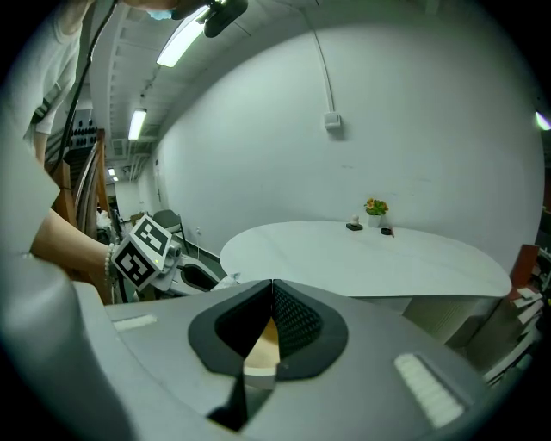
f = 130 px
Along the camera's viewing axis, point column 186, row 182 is 1.56 metres out.
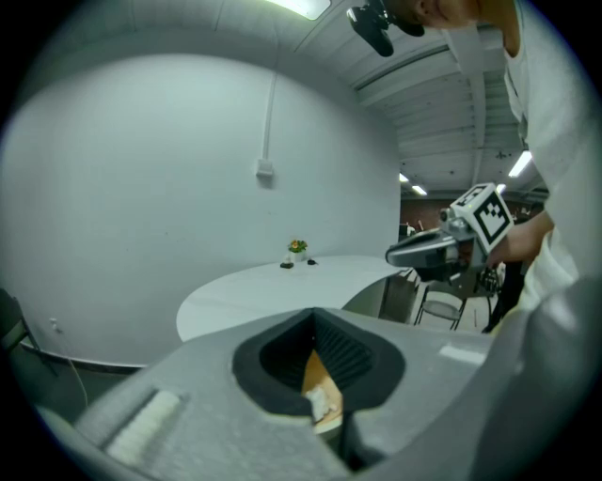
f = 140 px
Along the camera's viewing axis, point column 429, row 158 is 2.06 metres out.
